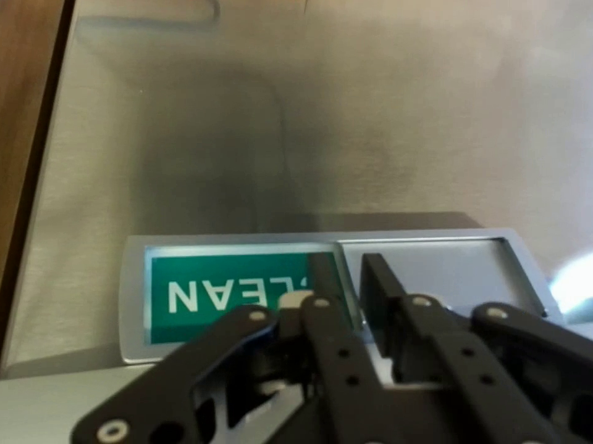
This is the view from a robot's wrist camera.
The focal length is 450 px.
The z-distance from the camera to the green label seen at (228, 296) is 168 millimeters.
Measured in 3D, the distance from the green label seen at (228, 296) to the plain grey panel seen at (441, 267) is 94 millimeters.
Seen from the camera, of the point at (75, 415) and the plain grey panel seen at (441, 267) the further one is the plain grey panel seen at (441, 267).
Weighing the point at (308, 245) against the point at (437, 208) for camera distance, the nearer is the point at (308, 245).
